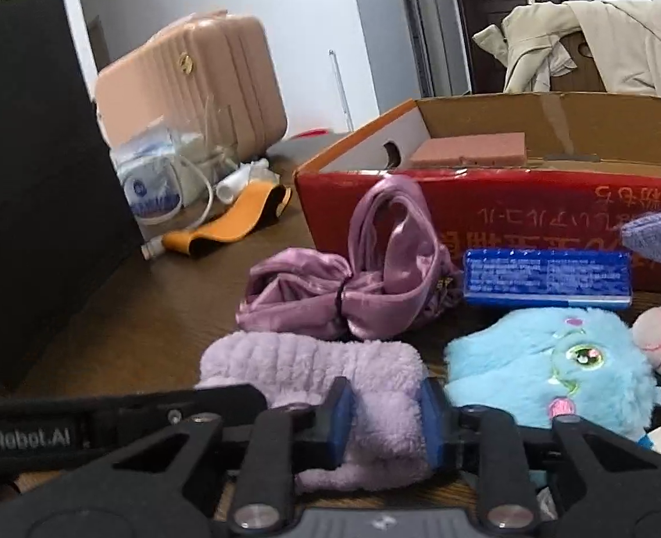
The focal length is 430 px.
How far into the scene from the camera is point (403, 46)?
9.767 ft

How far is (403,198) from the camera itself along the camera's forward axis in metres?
0.19

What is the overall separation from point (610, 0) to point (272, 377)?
1.13 meters

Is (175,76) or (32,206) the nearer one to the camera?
(32,206)

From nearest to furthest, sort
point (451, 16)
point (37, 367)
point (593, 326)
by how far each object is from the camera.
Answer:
1. point (593, 326)
2. point (37, 367)
3. point (451, 16)

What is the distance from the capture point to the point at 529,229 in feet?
0.68

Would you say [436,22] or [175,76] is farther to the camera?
[436,22]

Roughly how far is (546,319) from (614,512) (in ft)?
0.38

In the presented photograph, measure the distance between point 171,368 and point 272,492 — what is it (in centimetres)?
21.0

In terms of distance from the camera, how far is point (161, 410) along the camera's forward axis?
0.368 feet

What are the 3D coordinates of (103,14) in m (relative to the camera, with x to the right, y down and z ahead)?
(-2.384, -2.554, 3.374)

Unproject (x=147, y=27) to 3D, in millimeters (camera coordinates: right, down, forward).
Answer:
(-1716, -2166, 3229)

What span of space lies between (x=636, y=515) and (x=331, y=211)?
0.24 metres

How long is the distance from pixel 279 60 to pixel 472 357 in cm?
310.8

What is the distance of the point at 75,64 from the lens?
14.51 inches

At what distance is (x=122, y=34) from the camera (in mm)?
3411

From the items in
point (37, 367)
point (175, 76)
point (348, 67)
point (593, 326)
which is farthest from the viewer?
point (348, 67)

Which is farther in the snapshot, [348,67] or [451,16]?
[451,16]

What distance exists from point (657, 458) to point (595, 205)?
0.16 metres

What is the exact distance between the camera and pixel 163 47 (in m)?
0.52

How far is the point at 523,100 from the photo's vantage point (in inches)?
14.40

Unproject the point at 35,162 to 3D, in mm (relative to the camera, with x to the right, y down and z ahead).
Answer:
(-281, -101, 329)

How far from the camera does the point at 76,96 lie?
1.232 ft
